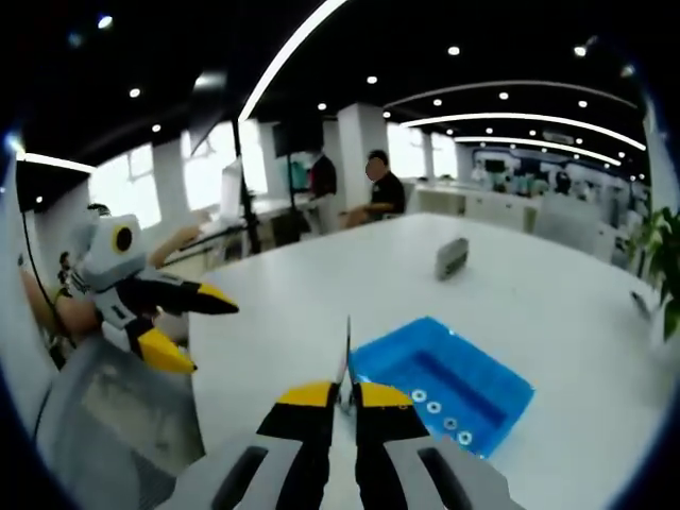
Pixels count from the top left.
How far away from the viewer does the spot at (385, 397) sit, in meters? Approx. 0.082 m.
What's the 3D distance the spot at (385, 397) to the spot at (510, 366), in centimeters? Approx. 26.0 cm.
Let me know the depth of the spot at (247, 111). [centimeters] Approx. 274.1 cm.
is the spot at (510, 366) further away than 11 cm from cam Yes.
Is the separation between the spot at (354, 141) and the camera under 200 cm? No.
